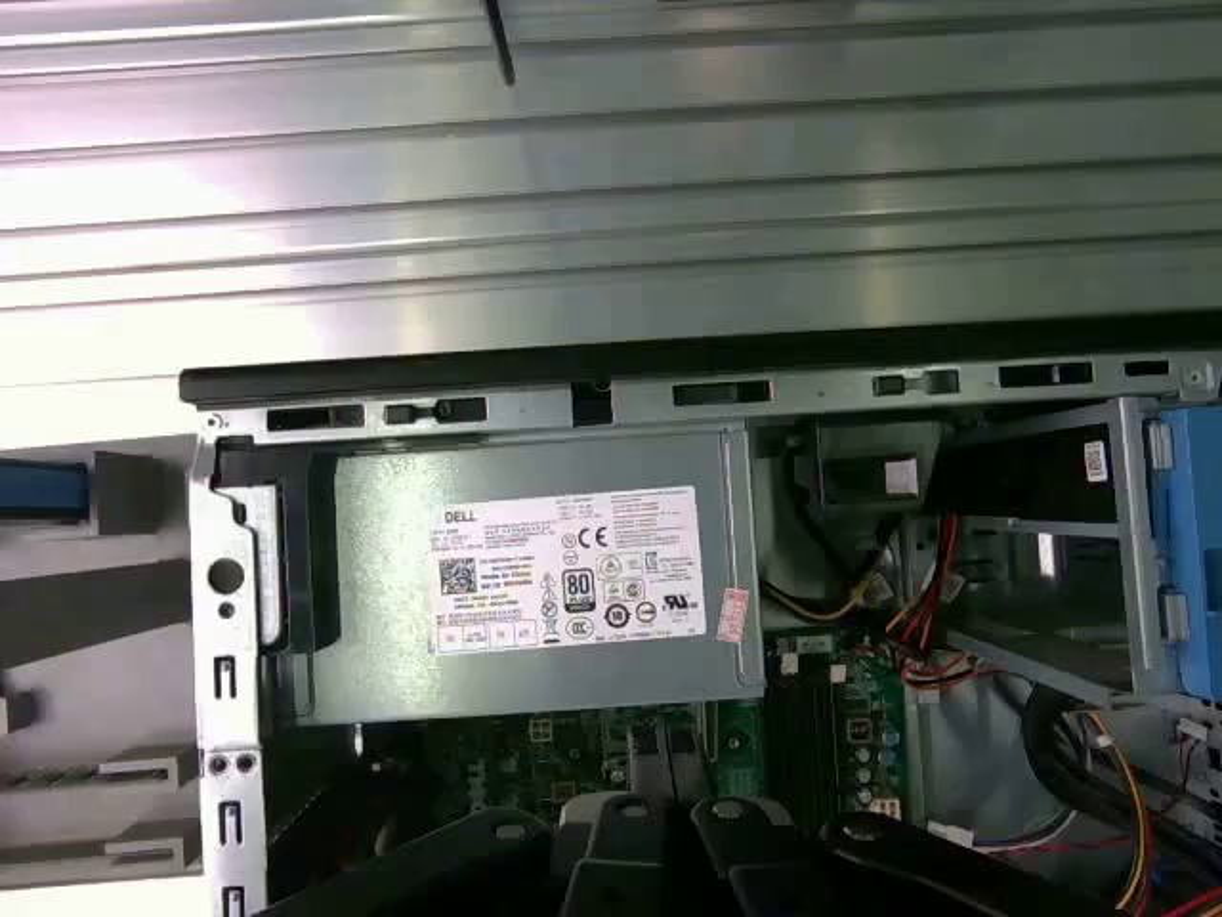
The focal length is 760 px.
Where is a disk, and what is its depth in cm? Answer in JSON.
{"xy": [39, 488], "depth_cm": 30.3}
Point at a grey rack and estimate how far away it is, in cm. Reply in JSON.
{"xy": [115, 633], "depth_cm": 31.2}
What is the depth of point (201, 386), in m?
0.203
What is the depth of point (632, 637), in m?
0.215
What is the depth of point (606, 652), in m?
0.214
